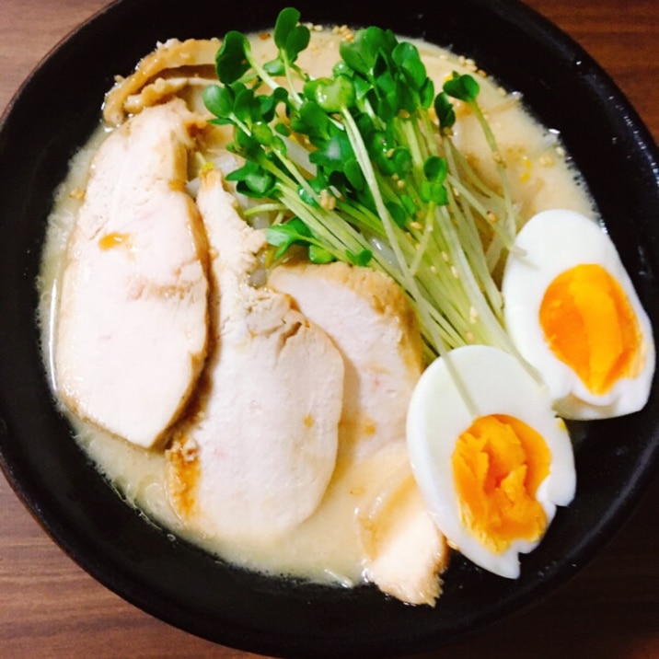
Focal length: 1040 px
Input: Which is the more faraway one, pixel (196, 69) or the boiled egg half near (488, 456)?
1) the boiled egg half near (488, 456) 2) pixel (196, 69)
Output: 2) pixel (196, 69)
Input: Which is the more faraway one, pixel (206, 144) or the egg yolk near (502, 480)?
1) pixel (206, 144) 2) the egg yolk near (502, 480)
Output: 1) pixel (206, 144)
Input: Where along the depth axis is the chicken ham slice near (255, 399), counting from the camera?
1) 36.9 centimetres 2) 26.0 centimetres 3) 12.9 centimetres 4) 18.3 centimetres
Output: 2) 26.0 centimetres
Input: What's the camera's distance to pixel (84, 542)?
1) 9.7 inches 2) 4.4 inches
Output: 1) 9.7 inches
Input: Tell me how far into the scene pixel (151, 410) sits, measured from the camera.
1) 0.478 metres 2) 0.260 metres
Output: 2) 0.260 metres
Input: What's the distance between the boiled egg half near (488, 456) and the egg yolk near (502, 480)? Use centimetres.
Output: 0.7 centimetres
